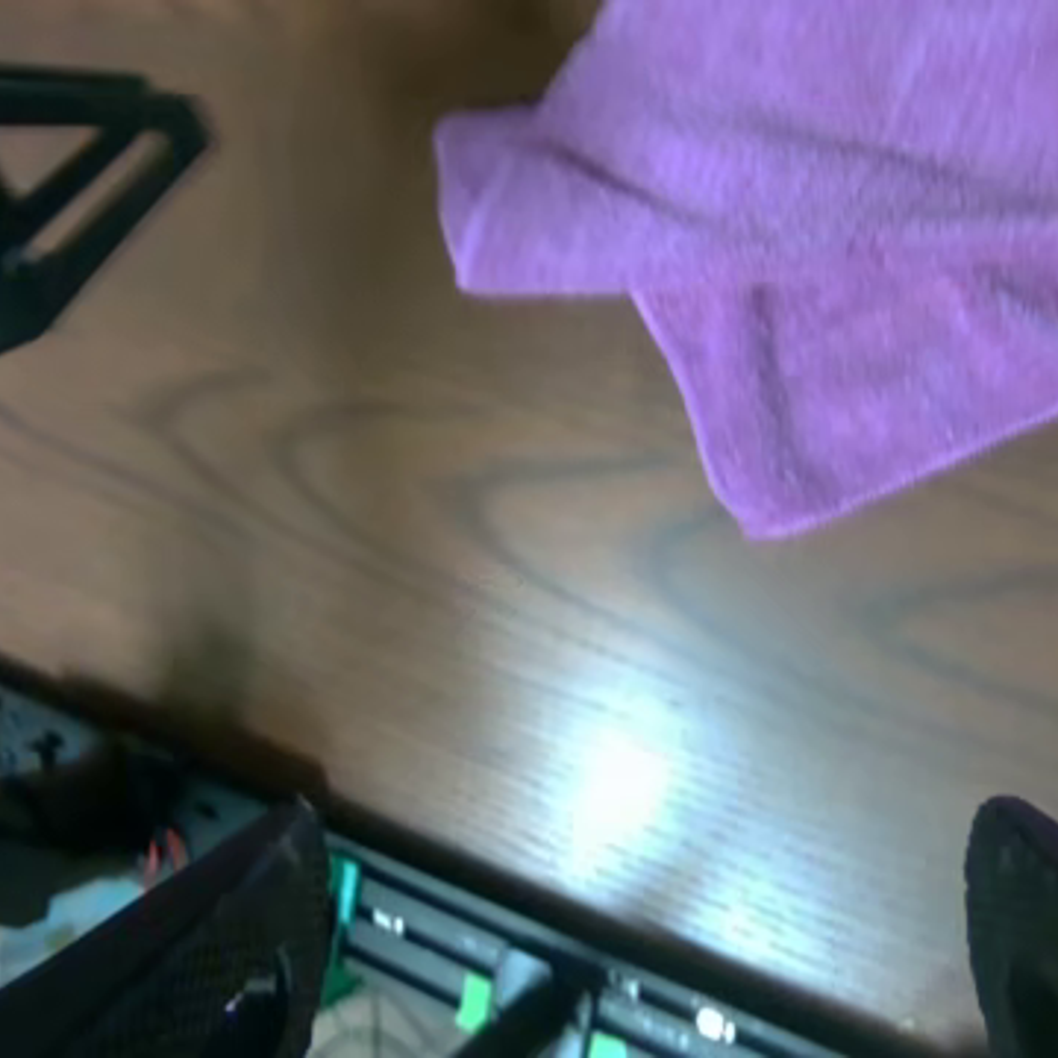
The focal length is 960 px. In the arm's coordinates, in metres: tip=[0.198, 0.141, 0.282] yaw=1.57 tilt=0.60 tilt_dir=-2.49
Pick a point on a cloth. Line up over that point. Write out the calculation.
Cloth: at (933, 207)
Spot straight below the gripper: (929, 645)
Error right in the image ≈ 0.004 m
Error up in the image ≈ 0.166 m
Image right, in the arm's axes = (cos(yaw), sin(yaw)) = (cos(1.57), sin(1.57)) = (0.001, 1.000)
Image up, in the arm's axes = (-sin(yaw), cos(yaw)) = (-1.000, 0.001)
Move = error right · image right + error up · image up = 0.004 · (0.001, 1.000) + 0.166 · (-1.000, 0.001) = (-0.166, 0.004) m
New position = tip + move = (0.198, 0.141) + (-0.166, 0.004) = (0.032, 0.145) m
Distance to move = √((-0.166)² + 0.004²) = 0.166 m
Lined up before the move (within 0.02 m)? 0.166 ≥ 0.02, so no
